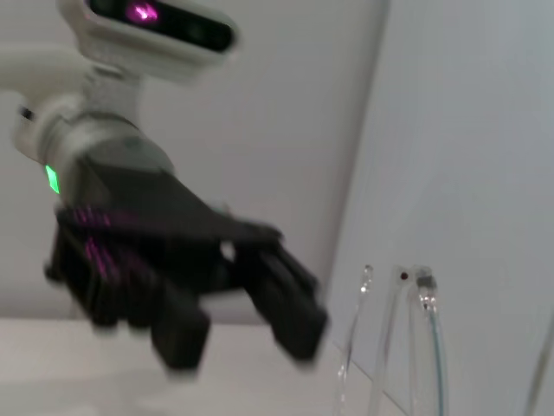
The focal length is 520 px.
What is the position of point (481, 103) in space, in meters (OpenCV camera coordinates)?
(0.208, -0.111, 0.552)

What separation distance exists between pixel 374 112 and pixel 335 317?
0.305 meters

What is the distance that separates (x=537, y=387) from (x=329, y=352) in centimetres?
33.5

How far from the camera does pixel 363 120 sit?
77.1 centimetres

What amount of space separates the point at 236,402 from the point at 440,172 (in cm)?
34.1

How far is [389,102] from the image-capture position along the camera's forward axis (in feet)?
2.314

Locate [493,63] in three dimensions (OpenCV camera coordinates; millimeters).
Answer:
(216, -149, 542)

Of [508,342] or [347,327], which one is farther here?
[347,327]

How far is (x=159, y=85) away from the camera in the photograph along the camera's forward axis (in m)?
0.677

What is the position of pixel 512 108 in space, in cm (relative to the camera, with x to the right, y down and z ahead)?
(22.3, -9.8, 51.5)

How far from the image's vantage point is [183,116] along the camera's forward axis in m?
0.695

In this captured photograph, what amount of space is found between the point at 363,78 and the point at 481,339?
0.410m

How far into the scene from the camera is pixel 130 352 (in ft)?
2.127

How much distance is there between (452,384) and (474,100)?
0.983 feet

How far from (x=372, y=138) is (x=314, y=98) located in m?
0.101

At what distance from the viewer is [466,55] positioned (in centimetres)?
58.2

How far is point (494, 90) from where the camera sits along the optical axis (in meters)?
0.537

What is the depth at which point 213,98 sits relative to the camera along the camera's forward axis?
2.303 ft

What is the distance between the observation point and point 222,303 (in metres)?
0.783

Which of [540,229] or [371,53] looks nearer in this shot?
[540,229]
